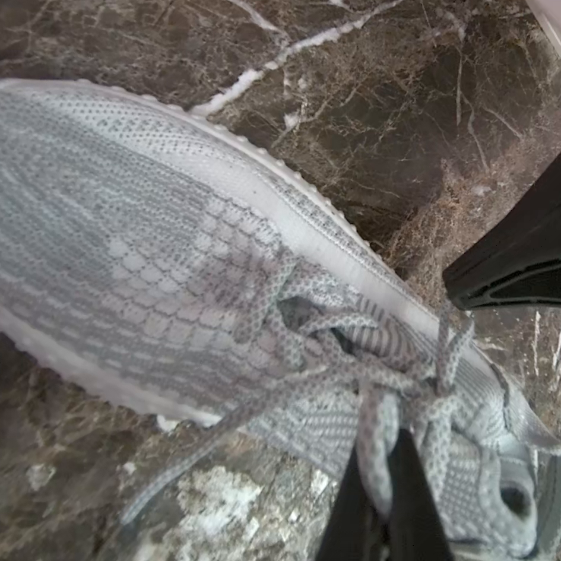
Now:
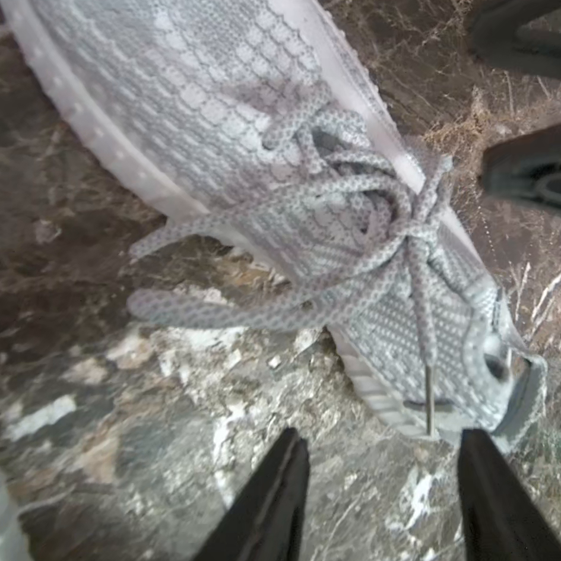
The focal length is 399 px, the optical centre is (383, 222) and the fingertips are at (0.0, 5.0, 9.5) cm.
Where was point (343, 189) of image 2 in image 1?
[326, 363]
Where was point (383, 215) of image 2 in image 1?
[372, 366]
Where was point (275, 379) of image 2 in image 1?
[299, 532]
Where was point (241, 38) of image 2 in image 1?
[197, 230]
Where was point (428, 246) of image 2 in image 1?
[429, 412]
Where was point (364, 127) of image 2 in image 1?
[334, 281]
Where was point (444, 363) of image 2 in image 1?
[463, 508]
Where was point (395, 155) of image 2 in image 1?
[373, 285]
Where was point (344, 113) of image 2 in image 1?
[311, 276]
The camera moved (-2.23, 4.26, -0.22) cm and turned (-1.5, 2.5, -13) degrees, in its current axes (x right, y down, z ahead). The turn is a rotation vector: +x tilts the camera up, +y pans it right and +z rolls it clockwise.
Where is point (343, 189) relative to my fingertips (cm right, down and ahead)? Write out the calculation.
Same point in image 1: (326, 363)
Lens distortion: small
Without the rotation = (326, 363) rotated by (1.5, -2.5, 13) degrees = (280, 334)
Shift in y = 334 − 189 = 145 px
Pixels from centre = 334 − 222 = 112 px
Depth = (focal length × move down − pixels from centre × move ahead) / shift = (399 × 4.26 − 112 × (-0.22)) / 145 = (1699.74 − (-24.64)) / 145 = 1724.38 / 145 = 11.9 cm
Right of the camera = (x − centre x) × depth / focal length = (343 − 383) × 11.9 / 399 = -1.2 cm
Down from the camera = (y − centre y) × depth / focal length = (189 − 222) × 11.9 / 399 = -1.0 cm
Offset = (right, down, depth) − fingertips = (-1.2, -1.0, 11.9) − (0.0, 5.0, 9.5) = (-1.2, -6.0, 2.4) cm
Between the fingers? no
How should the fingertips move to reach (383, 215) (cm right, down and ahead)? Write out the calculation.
Same point in image 1: (372, 366)
Lens distortion: small
Without the rotation = (372, 366) rotated by (1.5, -2.5, 13) degrees = (324, 347)
Shift in y = 347 − 215 = 132 px
Pixels from centre = 347 − 222 = 125 px
Depth = (focal length × move down − pixels from centre × move ahead) / shift = (399 × 4.26 − 125 × (-0.22)) / 132 = (1699.74 − (-27.5)) / 132 = 1727.24 / 132 = 13.1 cm
Right of the camera = (x − centre x) × depth / focal length = (383 − 383) × 13.1 / 399 = 0.0 cm
Down from the camera = (y − centre y) × depth / focal length = (215 − 222) × 13.1 / 399 = -0.2 cm
Offset = (right, down, depth) − fingertips = (0.0, -0.2, 13.1) − (0.0, 5.0, 9.5) = (0.0, -5.2, 3.6) cm
Between the fingers? no
